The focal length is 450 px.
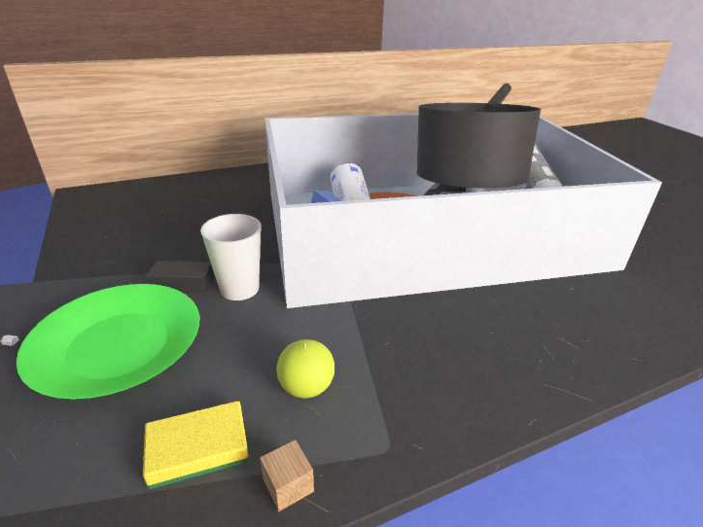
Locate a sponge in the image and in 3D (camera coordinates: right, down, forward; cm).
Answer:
[193,444], at (-16.2, 18.7, 47.5)

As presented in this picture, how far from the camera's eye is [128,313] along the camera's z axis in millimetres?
671

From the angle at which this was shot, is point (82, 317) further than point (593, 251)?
No

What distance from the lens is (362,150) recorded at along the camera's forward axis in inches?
39.10

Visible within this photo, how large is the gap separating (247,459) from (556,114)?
56.51 inches

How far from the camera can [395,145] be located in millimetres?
1002

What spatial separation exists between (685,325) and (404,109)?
0.844 meters

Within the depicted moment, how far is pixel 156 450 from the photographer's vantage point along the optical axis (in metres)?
0.469

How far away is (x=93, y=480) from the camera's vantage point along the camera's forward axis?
467 mm

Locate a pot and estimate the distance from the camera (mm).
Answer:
(476, 142), 688 mm

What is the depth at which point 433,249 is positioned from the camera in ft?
2.263

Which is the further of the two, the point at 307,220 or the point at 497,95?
the point at 497,95

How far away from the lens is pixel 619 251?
0.776 metres

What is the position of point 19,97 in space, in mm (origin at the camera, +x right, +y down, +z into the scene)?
(-646, -324, 901)

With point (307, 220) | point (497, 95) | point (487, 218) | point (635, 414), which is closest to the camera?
point (307, 220)

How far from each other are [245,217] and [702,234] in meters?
0.914

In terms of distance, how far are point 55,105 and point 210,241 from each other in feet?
1.876

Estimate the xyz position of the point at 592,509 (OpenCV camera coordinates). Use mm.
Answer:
(742, 755, 1387)

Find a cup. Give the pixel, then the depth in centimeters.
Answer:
(234, 256), 65.1 centimeters

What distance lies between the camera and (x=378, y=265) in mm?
686
